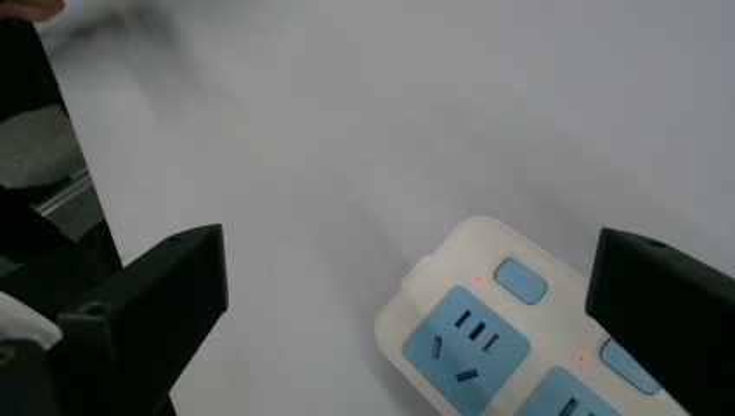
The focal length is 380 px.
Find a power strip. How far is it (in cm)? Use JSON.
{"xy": [487, 333], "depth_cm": 13.6}
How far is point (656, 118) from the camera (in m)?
0.188
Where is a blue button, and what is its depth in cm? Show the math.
Location: (517, 278)
Edges: (513, 292), (530, 269)
Apparent size = √((530 - 513)² + (292 - 269)²) = 29 px
True size ≈ 1.1 cm
Distance = focal length × true size / apparent size = 380 × 1.1 / 29 = 14.4 cm
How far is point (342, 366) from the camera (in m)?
0.171
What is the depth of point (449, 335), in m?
0.139
